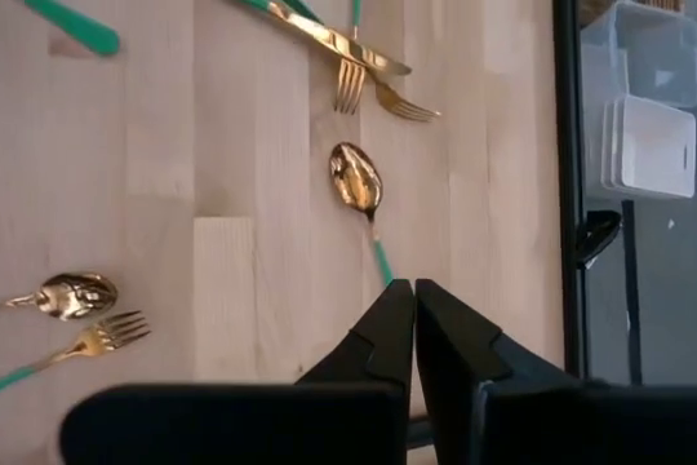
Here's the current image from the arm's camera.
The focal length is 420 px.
finger-to-gold spoon at x=355, y=180 gap: 10.7 inches
